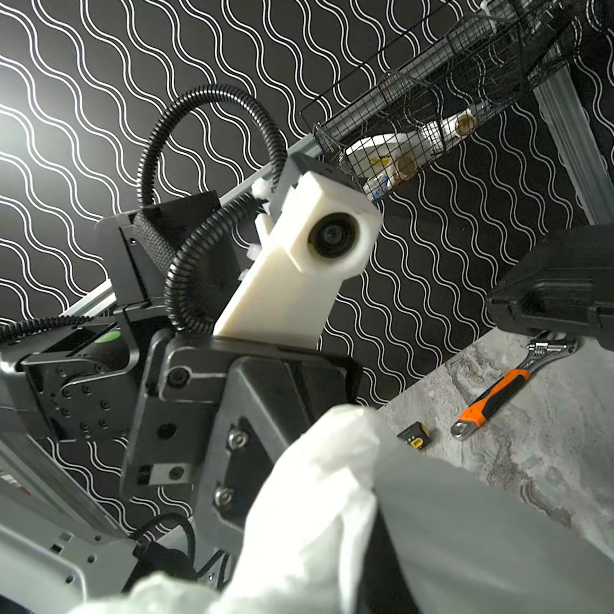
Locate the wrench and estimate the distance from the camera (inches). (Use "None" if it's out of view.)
[508, 386], 18 inches
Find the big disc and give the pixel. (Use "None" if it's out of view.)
None
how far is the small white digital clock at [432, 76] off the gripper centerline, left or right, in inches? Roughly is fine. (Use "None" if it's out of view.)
None
